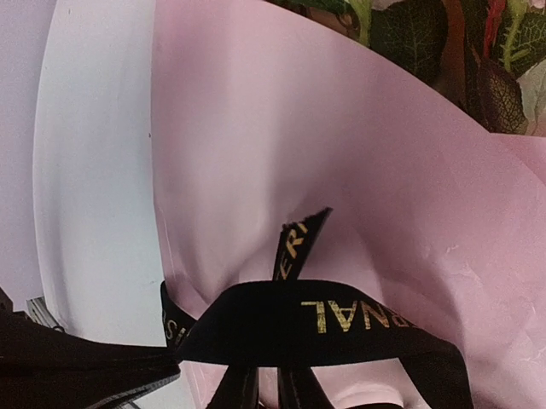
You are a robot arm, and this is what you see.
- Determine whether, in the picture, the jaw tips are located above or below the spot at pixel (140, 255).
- below
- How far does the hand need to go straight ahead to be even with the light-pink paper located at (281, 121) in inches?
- 3 in
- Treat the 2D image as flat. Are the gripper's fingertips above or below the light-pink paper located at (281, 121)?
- below
